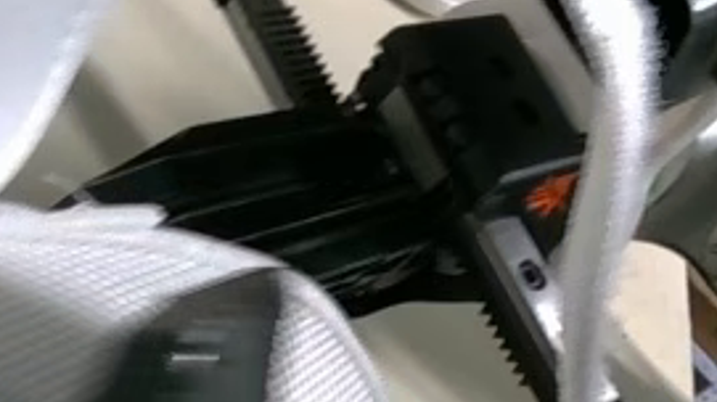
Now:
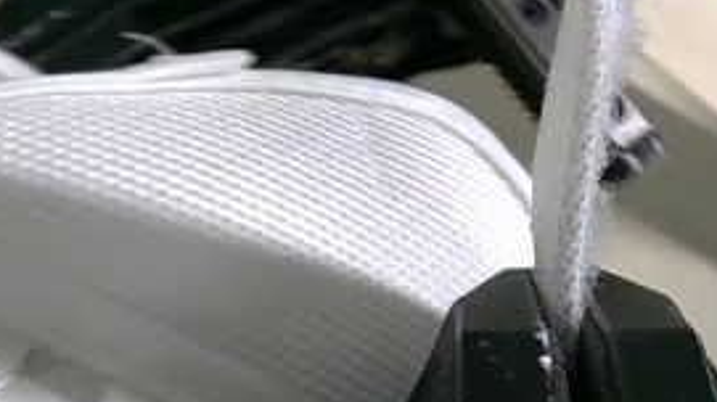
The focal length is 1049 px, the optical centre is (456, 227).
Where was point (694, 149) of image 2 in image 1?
[628, 398]
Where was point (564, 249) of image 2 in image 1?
out of view
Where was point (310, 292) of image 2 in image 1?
out of view
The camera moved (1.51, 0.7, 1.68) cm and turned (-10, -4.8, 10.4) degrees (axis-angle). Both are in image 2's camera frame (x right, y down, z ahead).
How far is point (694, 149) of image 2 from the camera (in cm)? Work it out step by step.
Match in image 1: (628, 398)
Lens distortion: small
Without the rotation = (628, 398) rotated by (10, 4.8, -10.4) degrees = (729, 174)
Parallax in x = 729 - 694 = 35 px
Pixels from centre = 729 - 456 = 273 px
Depth = (focal length * move right - pixels from centre * move ahead) / parallax = (1049 * 1.51 - 273 * 1.68) / 35 = (1583.99 - 458.64) / 35 = 1125.35 / 35 = 32.2 cm
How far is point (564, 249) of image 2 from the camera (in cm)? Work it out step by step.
Match in image 1: out of view, so can't triangulate
Depth ≈ 9.1 cm
